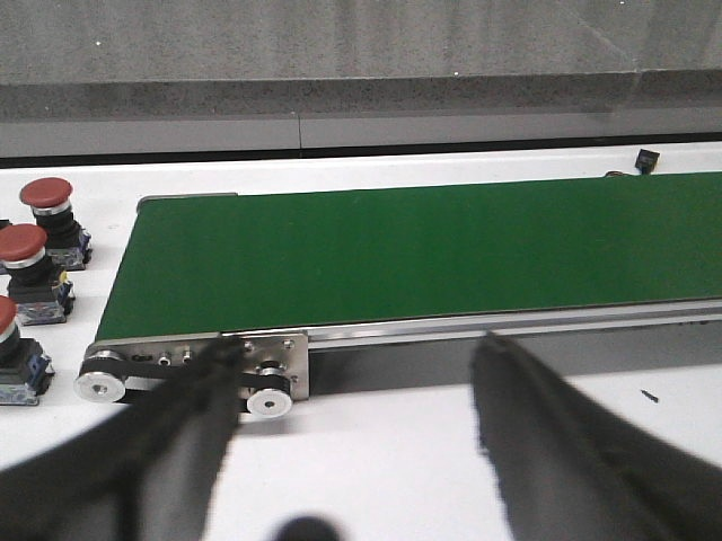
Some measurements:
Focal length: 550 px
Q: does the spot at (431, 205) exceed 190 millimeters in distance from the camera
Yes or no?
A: yes
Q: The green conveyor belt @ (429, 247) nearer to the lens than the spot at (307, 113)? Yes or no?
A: yes
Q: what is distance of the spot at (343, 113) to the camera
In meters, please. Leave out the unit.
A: 0.605
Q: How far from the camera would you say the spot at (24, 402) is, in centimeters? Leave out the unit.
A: 37.4
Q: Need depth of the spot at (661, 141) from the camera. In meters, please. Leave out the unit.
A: 0.688
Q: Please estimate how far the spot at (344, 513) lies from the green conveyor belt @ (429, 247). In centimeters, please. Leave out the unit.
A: 18.5
